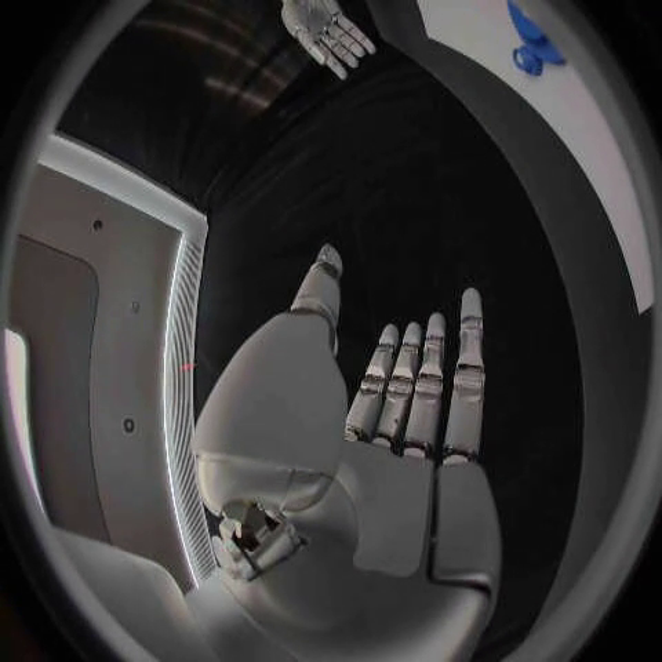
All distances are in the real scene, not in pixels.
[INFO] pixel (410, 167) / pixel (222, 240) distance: 133.1cm
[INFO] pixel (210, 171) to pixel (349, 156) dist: 117.2cm
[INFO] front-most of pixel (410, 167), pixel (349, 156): Pixel (410, 167)
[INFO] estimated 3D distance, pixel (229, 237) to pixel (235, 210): 18.6cm
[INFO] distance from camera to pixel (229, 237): 117.1cm
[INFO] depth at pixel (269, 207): 94.4cm
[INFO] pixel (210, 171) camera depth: 107.0cm
